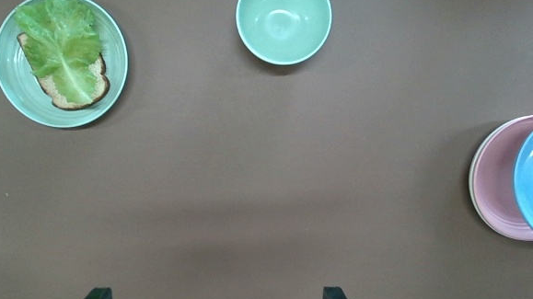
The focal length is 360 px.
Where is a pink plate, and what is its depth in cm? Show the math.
Location: (492, 165)
Edge pixels: (501, 126), (501, 234)
Size in pixels = 234 − 126 = 108 px
Real size ≈ 16.9 cm
Distance from the camera = focal length × real size / size in pixels = 360 × 16.9 / 108 = 56.3 cm
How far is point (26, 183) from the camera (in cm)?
57.1
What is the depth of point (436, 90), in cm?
56.1
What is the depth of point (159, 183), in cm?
57.1
